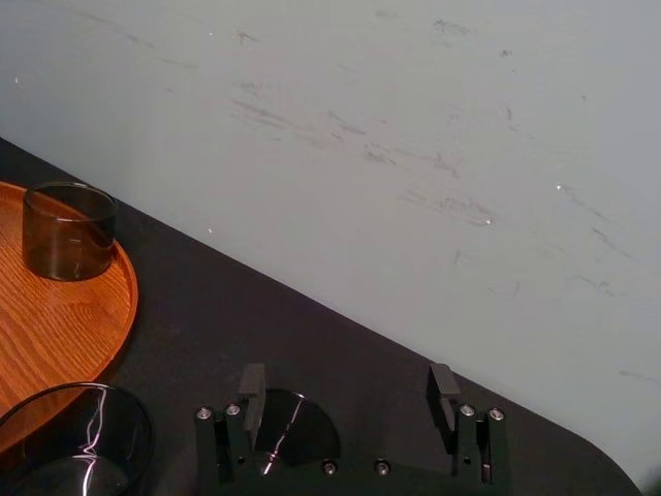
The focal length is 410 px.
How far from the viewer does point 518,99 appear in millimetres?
338

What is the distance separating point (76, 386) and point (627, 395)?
46.3 cm

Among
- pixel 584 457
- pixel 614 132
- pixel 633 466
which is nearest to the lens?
pixel 614 132

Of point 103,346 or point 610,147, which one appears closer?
point 103,346

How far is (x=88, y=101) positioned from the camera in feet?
1.526

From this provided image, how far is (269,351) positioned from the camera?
1.151 feet

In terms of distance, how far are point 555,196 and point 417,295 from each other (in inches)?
6.16

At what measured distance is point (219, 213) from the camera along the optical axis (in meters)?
0.458

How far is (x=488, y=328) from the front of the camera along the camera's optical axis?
0.411 meters

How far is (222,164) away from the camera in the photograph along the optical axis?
17.24 inches

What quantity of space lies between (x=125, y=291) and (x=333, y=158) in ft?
0.737

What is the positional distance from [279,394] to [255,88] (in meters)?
0.298

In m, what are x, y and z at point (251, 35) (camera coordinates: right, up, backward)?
(-0.078, 0.209, -0.386)

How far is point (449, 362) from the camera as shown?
0.434m

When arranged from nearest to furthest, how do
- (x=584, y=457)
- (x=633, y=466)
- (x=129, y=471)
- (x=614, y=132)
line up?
(x=129, y=471), (x=614, y=132), (x=584, y=457), (x=633, y=466)

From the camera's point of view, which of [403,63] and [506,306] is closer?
[403,63]

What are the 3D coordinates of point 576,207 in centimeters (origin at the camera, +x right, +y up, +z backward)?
(21.3, 4.1, -35.2)

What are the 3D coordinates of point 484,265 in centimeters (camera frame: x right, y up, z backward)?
(14.7, -1.0, -39.2)

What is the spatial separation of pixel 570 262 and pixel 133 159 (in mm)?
474

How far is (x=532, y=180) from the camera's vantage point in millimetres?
356

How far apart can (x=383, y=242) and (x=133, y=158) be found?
30.5 centimetres

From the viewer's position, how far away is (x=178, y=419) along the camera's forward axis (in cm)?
26.5

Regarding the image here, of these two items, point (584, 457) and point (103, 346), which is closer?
point (103, 346)
